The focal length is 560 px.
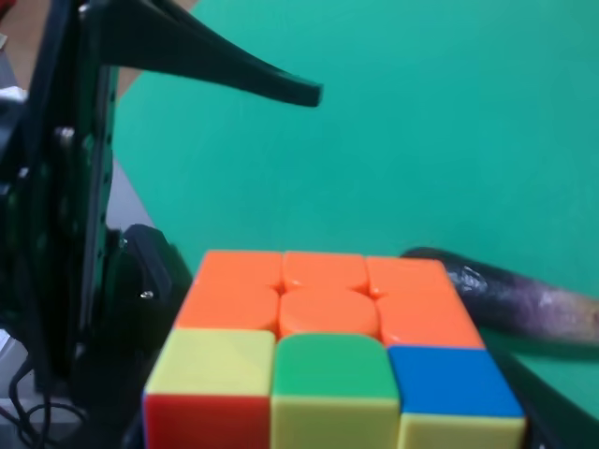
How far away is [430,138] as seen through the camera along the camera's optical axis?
435 millimetres

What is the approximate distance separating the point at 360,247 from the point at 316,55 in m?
0.193

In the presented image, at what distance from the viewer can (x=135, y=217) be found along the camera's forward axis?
594 millimetres

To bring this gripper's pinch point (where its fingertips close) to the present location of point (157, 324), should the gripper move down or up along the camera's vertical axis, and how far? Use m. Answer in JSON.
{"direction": "down", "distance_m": 0.052}

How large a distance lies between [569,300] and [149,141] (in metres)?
0.452

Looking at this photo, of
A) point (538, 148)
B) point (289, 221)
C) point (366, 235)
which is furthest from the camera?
point (289, 221)

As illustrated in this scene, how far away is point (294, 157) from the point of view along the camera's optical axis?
502 millimetres

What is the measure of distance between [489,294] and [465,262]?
26 mm

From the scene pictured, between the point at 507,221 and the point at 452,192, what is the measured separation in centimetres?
4.5

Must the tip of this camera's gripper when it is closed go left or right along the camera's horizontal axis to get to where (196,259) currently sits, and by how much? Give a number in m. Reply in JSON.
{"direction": "left", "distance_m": 0.100}

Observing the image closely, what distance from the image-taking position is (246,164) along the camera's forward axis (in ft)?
1.743

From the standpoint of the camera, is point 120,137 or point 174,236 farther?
point 120,137

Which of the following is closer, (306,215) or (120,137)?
(306,215)

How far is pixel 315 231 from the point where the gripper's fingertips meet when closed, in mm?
350

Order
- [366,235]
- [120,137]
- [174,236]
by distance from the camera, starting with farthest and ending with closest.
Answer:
[120,137] > [174,236] > [366,235]

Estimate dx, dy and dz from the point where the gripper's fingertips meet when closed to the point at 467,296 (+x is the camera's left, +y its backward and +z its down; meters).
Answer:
(-0.102, -0.237, 0.013)

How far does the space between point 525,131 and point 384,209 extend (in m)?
0.114

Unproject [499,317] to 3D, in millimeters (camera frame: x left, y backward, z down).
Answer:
(-123, -347, 55)

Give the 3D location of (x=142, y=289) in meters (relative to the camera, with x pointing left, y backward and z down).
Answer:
(0.135, -0.494, 0.054)

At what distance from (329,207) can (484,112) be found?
0.455ft

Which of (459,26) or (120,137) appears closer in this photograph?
(459,26)

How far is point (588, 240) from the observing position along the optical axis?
358mm

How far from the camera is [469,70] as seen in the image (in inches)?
17.02

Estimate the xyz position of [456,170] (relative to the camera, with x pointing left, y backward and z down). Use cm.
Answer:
(-11.7, -41.7, -4.2)

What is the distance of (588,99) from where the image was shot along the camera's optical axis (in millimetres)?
382

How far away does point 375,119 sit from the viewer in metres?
0.466

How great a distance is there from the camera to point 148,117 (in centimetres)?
63.3
